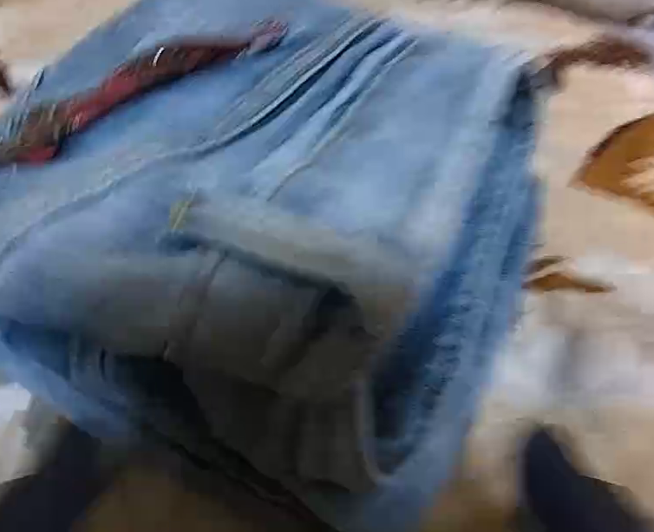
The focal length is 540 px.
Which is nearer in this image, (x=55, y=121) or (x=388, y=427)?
(x=388, y=427)

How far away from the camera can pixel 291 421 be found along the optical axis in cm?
12.1

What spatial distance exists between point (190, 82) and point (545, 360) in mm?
163

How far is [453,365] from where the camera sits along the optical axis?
142 millimetres

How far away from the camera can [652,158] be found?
275 mm

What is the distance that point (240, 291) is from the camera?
0.101 meters

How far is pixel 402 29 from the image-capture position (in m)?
0.181

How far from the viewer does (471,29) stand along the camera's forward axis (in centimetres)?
34.2

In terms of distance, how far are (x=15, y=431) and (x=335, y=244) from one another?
138 mm

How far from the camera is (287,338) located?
100mm

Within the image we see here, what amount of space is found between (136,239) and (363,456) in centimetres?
7.1

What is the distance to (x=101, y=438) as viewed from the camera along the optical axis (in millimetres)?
159

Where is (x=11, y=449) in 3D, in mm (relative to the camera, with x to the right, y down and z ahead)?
(-108, 63, 153)

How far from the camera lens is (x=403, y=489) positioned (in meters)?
0.127

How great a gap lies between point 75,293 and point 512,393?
0.481ft

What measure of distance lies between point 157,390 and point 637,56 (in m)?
0.401

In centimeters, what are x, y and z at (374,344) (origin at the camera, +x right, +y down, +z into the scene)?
(0.9, 1.5, 9.8)

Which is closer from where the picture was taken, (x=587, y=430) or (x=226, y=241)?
(x=226, y=241)

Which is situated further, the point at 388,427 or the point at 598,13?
the point at 598,13

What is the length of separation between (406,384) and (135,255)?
75mm

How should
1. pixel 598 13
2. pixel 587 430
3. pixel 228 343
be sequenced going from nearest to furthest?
pixel 228 343
pixel 587 430
pixel 598 13

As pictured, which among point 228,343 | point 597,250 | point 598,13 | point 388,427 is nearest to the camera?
point 228,343

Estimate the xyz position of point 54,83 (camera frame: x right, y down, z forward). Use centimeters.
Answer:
(-10.9, -7.4, 18.6)
